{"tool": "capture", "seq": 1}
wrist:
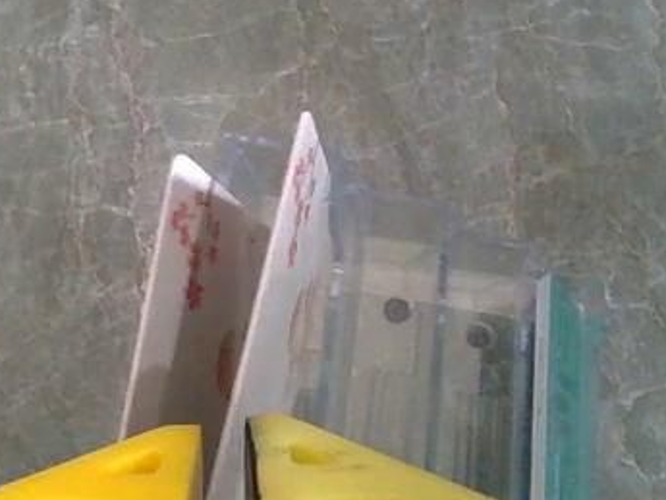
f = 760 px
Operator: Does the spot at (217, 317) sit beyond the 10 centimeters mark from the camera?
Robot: yep
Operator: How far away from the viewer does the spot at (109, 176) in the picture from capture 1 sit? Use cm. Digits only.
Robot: 24.0
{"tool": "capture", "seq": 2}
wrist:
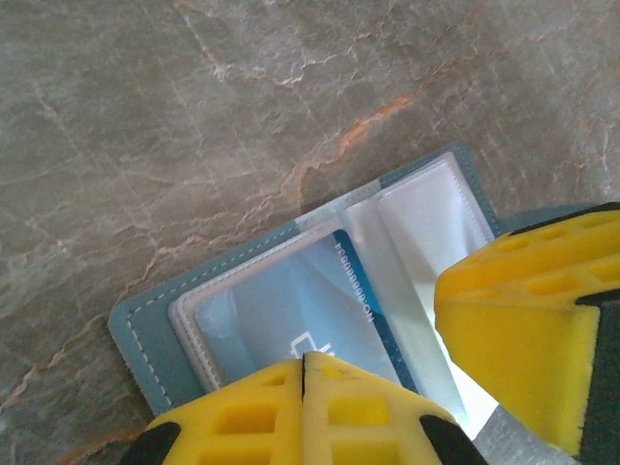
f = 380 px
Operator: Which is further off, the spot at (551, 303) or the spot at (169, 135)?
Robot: spot at (169, 135)
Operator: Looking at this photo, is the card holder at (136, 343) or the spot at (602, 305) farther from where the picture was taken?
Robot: card holder at (136, 343)
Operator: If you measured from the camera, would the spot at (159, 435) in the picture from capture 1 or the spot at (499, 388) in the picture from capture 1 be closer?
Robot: spot at (159, 435) in the picture from capture 1
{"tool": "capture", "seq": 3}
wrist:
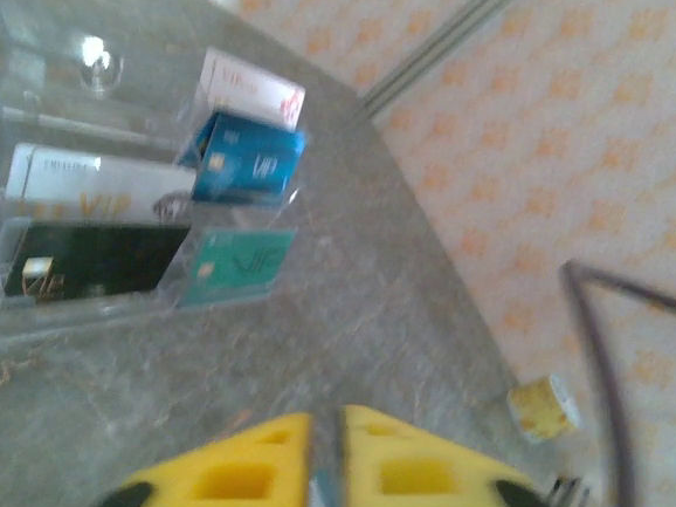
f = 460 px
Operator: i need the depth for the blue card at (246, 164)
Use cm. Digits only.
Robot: 29.4
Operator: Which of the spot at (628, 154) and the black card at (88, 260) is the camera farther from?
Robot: spot at (628, 154)
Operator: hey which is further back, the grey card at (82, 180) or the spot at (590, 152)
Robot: spot at (590, 152)
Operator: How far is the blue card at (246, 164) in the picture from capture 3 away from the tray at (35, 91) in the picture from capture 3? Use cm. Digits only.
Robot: 12.2
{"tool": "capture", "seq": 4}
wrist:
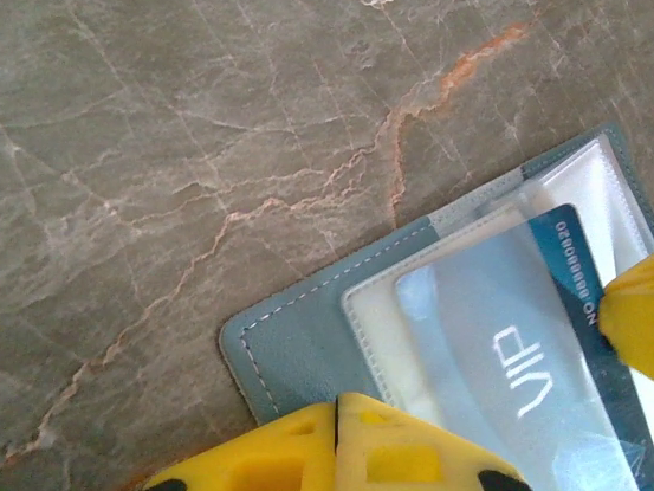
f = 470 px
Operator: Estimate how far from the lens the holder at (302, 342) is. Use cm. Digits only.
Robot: 9.6
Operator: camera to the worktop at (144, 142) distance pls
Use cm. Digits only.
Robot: 9.0
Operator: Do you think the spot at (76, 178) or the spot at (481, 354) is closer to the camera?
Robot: spot at (76, 178)
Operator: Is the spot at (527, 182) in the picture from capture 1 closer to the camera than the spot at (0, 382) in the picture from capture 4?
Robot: nope
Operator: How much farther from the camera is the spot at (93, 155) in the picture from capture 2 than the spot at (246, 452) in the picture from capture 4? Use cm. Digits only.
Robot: 2.8
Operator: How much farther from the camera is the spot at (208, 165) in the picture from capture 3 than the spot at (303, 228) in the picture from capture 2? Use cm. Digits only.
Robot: 14.5
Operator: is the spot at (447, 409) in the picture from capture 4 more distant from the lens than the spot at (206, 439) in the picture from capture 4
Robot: yep
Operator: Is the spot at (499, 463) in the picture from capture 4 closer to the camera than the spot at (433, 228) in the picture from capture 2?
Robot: yep
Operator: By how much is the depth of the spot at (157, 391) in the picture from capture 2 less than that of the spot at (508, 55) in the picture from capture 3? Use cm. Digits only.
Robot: 69.1
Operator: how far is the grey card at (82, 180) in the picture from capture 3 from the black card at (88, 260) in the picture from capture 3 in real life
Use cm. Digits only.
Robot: 3.9
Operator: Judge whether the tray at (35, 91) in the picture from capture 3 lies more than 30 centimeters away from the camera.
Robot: nope
